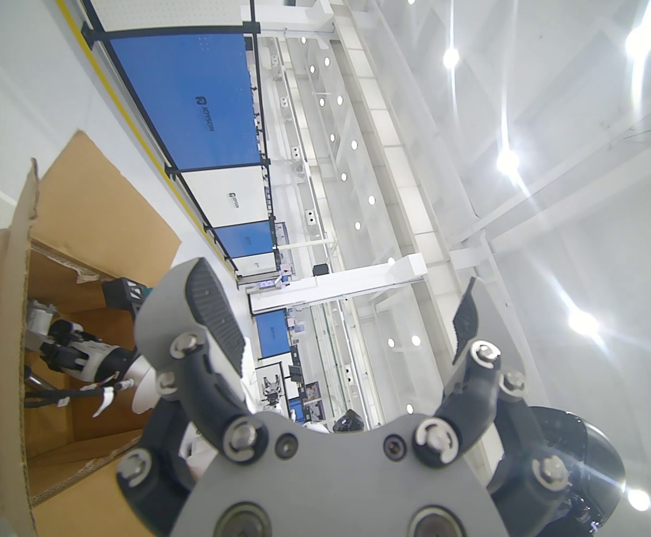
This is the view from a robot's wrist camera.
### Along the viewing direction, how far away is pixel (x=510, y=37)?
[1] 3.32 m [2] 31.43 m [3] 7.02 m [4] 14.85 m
1

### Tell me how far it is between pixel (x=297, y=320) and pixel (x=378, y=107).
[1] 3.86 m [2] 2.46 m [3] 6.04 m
3

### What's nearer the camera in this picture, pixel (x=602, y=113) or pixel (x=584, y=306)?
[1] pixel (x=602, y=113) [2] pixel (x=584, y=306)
1

